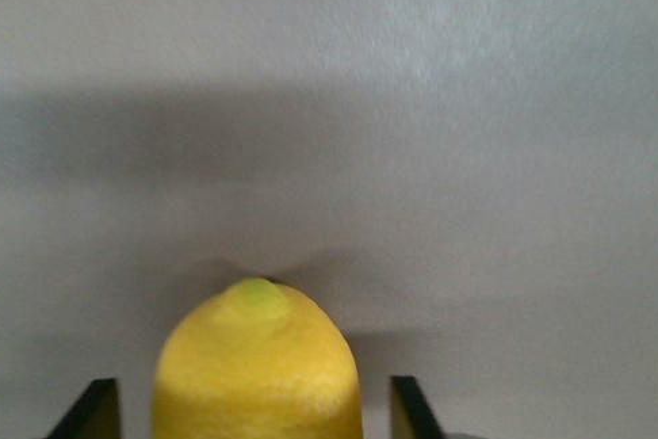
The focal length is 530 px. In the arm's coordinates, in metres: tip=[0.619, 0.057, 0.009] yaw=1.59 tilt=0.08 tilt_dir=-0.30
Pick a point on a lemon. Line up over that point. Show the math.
Lemon: pixel (260, 436)
Where the gripper would land: (254, 392)
Offset right in the picture ~ 0.004 m
Offset up in the picture ~ 0.010 m, ignoring height (the point only appears below the landing spot because of the viewpoint)
Picture right, in the arm's axes = (cos(yaw), sin(yaw)) = (cos(1.59), sin(1.59)) = (-0.019, 1.000)
Picture up, in the arm's axes = (-sin(yaw), cos(yaw)) = (-1.000, -0.019)
Move = offset right * picture right + offset up * picture up = 0.004 * (-0.019, 1.000) + 0.010 * (-1.000, -0.019) = (-0.010, 0.004) m
Goal = tip + move = (0.619, 0.057) + (-0.010, 0.004) = (0.609, 0.061) m
Length of the move = sqrt((-0.010)**2 + 0.004**2) = 0.011 m
Lined up already (within 0.02 m)? 0.011 < 0.02, so yes
